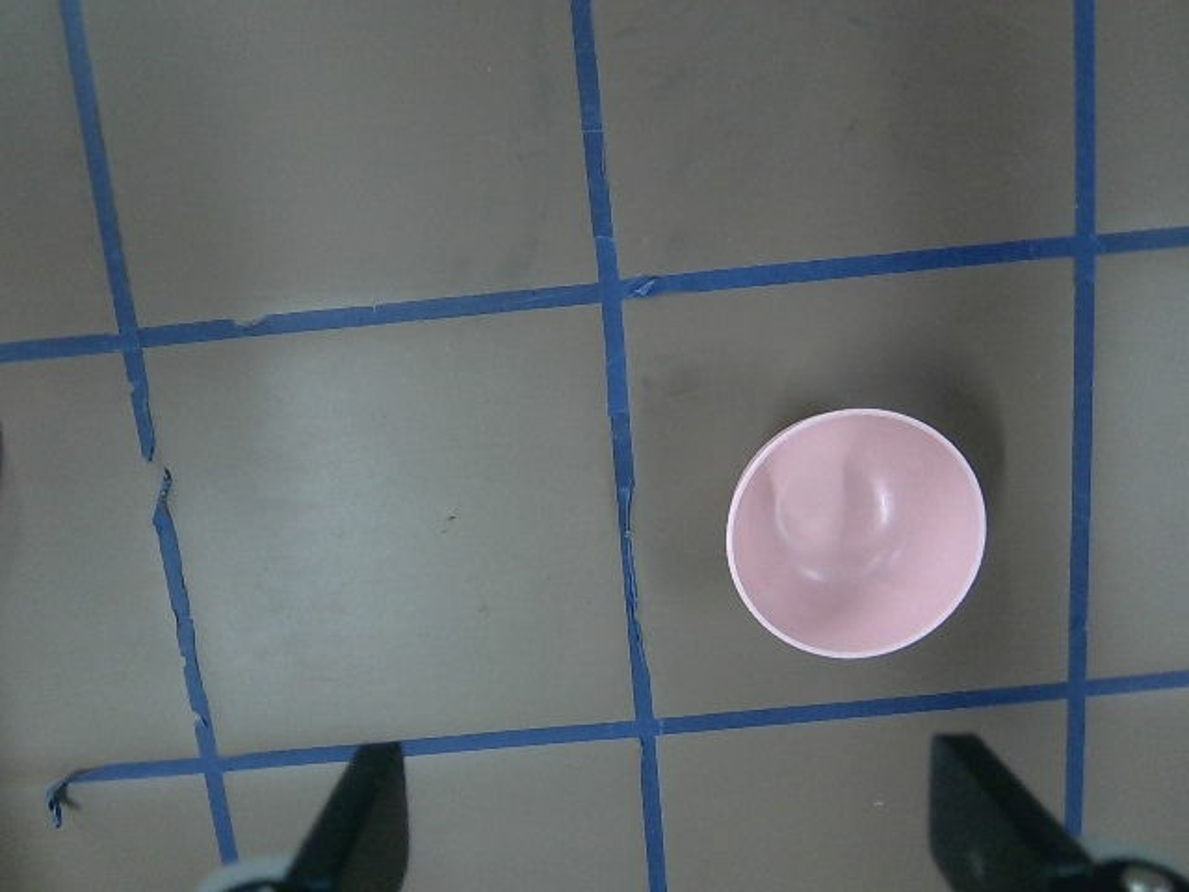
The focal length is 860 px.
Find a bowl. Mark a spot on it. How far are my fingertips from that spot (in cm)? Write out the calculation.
Where the fingertips would meet: pixel (662, 759), depth ~ 16.0 cm
Bowl: pixel (857, 521), depth ~ 45.0 cm
Forward = object depth - fingertip depth = 45.0 - 16.0 = 29.0 cm
Right of the fingertips ~ 12.4 cm
Down from the fingertips ~ -2.0 cm
Total distance = sqrt(forward**2 + right**2 + down**2) = sqrt(29.0**2 + 12.4**2 + (-2.0)**2) = 31.6 cm
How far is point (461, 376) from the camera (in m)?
0.439
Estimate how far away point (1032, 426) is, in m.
0.445
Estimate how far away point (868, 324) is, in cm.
43.5
